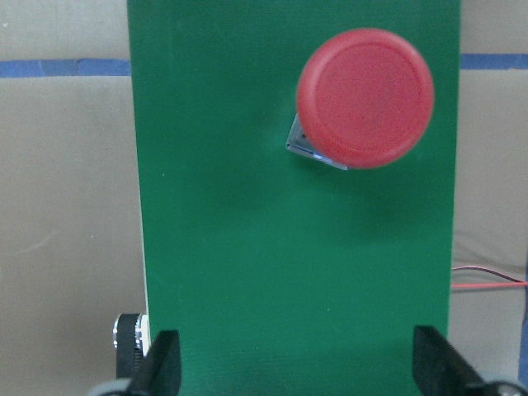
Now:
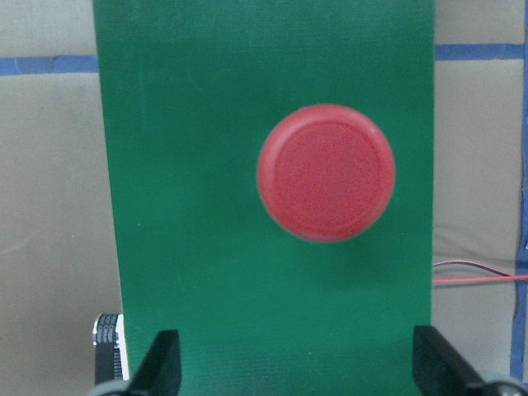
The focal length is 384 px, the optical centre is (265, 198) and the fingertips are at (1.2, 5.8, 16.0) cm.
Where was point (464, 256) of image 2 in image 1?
[477, 262]
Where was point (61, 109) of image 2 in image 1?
[84, 111]
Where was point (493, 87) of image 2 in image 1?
[509, 96]
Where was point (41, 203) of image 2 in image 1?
[62, 203]
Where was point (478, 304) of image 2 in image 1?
[489, 309]
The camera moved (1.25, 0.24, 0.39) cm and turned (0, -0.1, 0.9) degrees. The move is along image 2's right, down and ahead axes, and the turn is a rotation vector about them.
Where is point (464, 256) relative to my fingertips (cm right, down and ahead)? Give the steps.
In image 1: (477, 262)
Lens distortion: small, but there's too little parallax to triangulate reliably
Depth by eye ≈ 26.2 cm
Right of the camera = (x − centre x) × depth ÷ focal length = (464 − 265) × 26.2 ÷ 384 = 13.6 cm
Down from the camera = (y − centre y) × depth ÷ focal length = (256 − 198) × 26.2 ÷ 384 = 4.0 cm
From the fingertips = (right, down, depth) − fingertips = (13.6, 4.0, 26.2) − (1.2, 5.8, 16.0) = (12.4, -1.8, 10.2) cm
Between the fingers? no
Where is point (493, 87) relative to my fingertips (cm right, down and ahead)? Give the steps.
In image 1: (509, 96)
Lens distortion: small
Corrected for the turn = (509, 96) rotated by (0, 0.1, -0.9) degrees = (508, 92)
Disparity in x = 508 − 493 = 15 px
Pixels from centre = 508 − 265 = 243 px
Depth = (focal length × move right − pixels from centre × move ahead) ÷ disparity = (384 × 1.25 − 243 × 0.39) ÷ 15 = (480 − 94.77) ÷ 15 = 385.23 ÷ 15 = 25.7 cm
Right of the camera = (x − centre x) × depth ÷ focal length = (493 − 265) × 25.7 ÷ 384 = 15.3 cm
Down from the camera = (y − centre y) × depth ÷ focal length = (87 − 198) × 25.7 ÷ 384 = -7.4 cm
From the fingertips = (right, down, depth) − fingertips = (15.3, -7.4, 25.7) − (1.2, 5.8, 16.0) = (14.1, -13.2, 9.7) cm
Between the fingers? no
